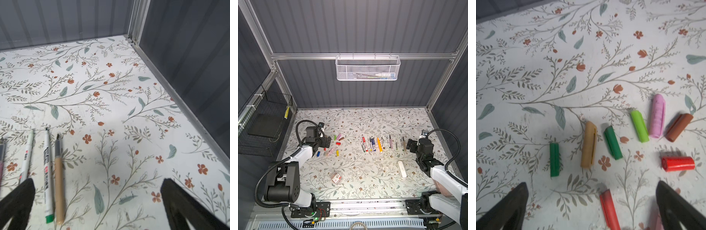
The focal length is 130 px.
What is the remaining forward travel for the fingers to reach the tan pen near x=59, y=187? 6 cm
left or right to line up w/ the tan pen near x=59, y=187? left
